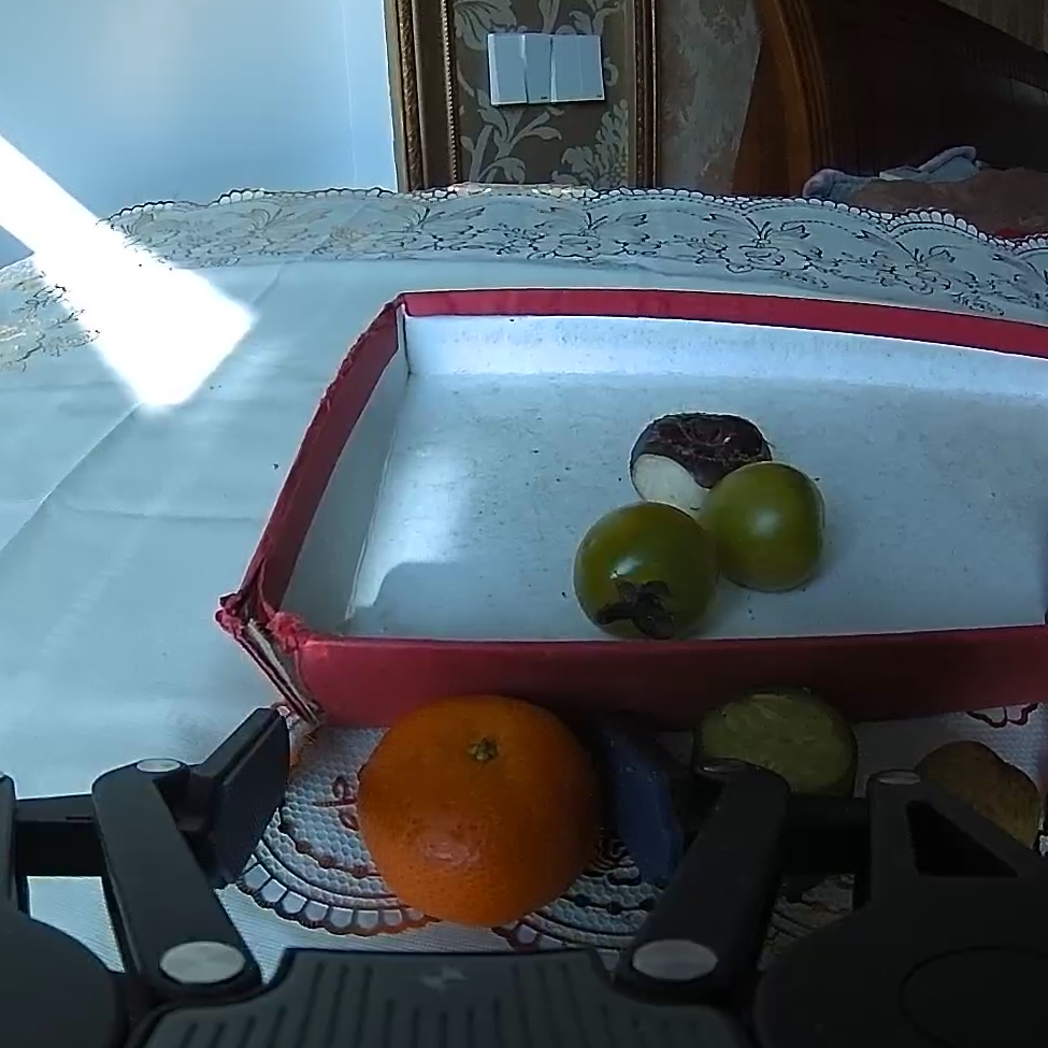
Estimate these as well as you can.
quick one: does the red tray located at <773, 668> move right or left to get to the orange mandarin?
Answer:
Left
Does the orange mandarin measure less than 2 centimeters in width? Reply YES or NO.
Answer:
NO
